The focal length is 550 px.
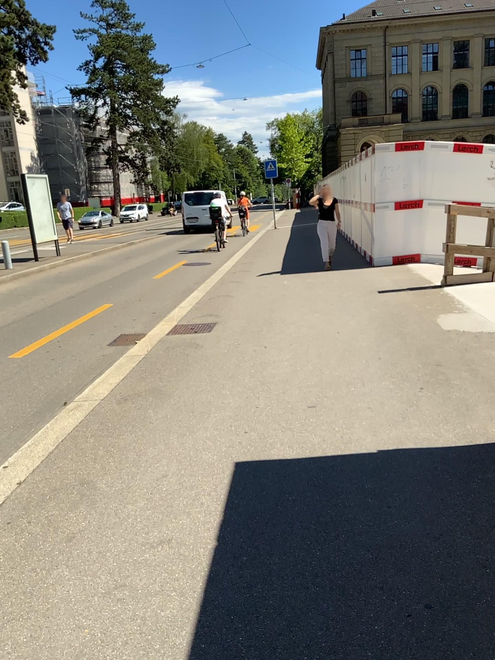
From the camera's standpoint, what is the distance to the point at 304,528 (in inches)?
94.9

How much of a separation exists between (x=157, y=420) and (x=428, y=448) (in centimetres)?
175

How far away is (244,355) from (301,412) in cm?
139

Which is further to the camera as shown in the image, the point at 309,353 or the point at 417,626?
the point at 309,353

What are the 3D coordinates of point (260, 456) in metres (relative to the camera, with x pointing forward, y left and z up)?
(3.10, -0.07, -0.72)

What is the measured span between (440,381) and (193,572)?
2.46 metres

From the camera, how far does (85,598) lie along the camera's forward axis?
2.09 metres

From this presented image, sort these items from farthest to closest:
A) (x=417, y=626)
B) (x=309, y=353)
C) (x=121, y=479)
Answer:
(x=309, y=353) → (x=121, y=479) → (x=417, y=626)

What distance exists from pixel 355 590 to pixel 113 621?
0.88 metres

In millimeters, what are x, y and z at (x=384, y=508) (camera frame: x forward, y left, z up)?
(2516, -620, -822)

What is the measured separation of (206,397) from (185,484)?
1.25 m

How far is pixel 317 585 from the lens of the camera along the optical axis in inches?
81.1

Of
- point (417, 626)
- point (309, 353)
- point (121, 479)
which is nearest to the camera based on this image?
point (417, 626)

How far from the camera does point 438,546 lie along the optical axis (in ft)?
7.29

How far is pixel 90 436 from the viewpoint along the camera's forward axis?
11.6ft

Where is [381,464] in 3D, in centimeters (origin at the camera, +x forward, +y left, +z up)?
(289, -70, -71)

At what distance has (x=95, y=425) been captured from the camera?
3701 mm

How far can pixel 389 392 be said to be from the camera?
3871 mm

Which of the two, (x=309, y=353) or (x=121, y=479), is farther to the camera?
(x=309, y=353)

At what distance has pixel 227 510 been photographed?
2586mm

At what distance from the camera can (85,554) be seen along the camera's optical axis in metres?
2.36

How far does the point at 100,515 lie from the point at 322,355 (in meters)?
2.64
